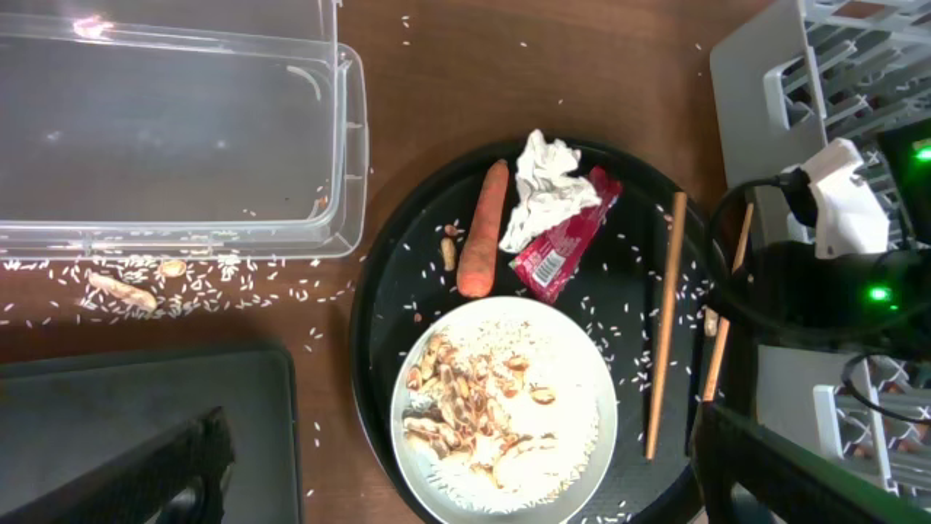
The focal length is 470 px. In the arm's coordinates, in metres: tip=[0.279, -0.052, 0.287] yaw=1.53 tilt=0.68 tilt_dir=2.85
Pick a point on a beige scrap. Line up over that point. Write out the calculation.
Beige scrap: pixel (137, 297)
Going straight down, the gripper lands at: (389, 376)
Offset right in the image ≈ -0.190 m
Offset up in the image ≈ 0.055 m
Image right, in the arm's axes = (cos(yaw), sin(yaw)) = (cos(1.53), sin(1.53)) = (0.041, 0.999)
Image up, in the arm's axes = (-sin(yaw), cos(yaw)) = (-0.999, 0.041)
Move = offset right × image right + offset up × image up = -0.190 × (0.041, 0.999) + 0.055 × (-0.999, 0.041) = (-0.063, -0.188) m
Goal = tip + move = (0.279, -0.052) + (-0.063, -0.188) = (0.216, -0.240) m
Length of the move = √((-0.063)² + (-0.188)²) = 0.198 m
Already lined up (within 0.02 m)? 0.198 ≥ 0.02, so no
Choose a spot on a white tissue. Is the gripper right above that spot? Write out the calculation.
White tissue: pixel (557, 194)
Going straight down, the gripper lands at: (389, 376)
Offset right in the image ≈ 0.136 m
Offset up in the image ≈ 0.154 m
Image right, in the arm's axes = (cos(yaw), sin(yaw)) = (cos(1.53), sin(1.53)) = (0.041, 0.999)
Image up, in the arm's axes = (-sin(yaw), cos(yaw)) = (-0.999, 0.041)
Move = offset right × image right + offset up × image up = 0.136 × (0.041, 0.999) + 0.154 × (-0.999, 0.041) = (-0.148, 0.142) m
Goal = tip + move = (0.279, -0.052) + (-0.148, 0.142) = (0.131, 0.090) m
Length of the move = √((-0.148)² + 0.142²) = 0.205 m
Lined up (within 0.02 m)? 0.205 ≥ 0.02, so no
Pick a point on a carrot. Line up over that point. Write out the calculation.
Carrot: pixel (480, 252)
Going straight down, the gripper lands at: (389, 376)
Offset right in the image ≈ 0.068 m
Offset up in the image ≈ 0.099 m
Image right, in the arm's axes = (cos(yaw), sin(yaw)) = (cos(1.53), sin(1.53)) = (0.041, 0.999)
Image up, in the arm's axes = (-sin(yaw), cos(yaw)) = (-0.999, 0.041)
Move = offset right × image right + offset up × image up = 0.068 × (0.041, 0.999) + 0.099 × (-0.999, 0.041) = (-0.096, 0.072) m
Goal = tip + move = (0.279, -0.052) + (-0.096, 0.072) = (0.183, 0.020) m
Length of the move = √((-0.096)² + 0.072²) = 0.120 m
Already lined up (within 0.02 m)? 0.120 ≥ 0.02, so no
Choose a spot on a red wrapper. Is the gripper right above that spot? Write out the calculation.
Red wrapper: pixel (544, 264)
Going straight down, the gripper lands at: (389, 376)
Offset right in the image ≈ 0.130 m
Offset up in the image ≈ 0.096 m
Image right, in the arm's axes = (cos(yaw), sin(yaw)) = (cos(1.53), sin(1.53)) = (0.041, 0.999)
Image up, in the arm's axes = (-sin(yaw), cos(yaw)) = (-0.999, 0.041)
Move = offset right × image right + offset up × image up = 0.130 × (0.041, 0.999) + 0.096 × (-0.999, 0.041) = (-0.091, 0.134) m
Goal = tip + move = (0.279, -0.052) + (-0.091, 0.134) = (0.188, 0.082) m
Length of the move = √((-0.091)² + 0.134²) = 0.162 m
Lined up (within 0.02 m)? 0.162 ≥ 0.02, so no
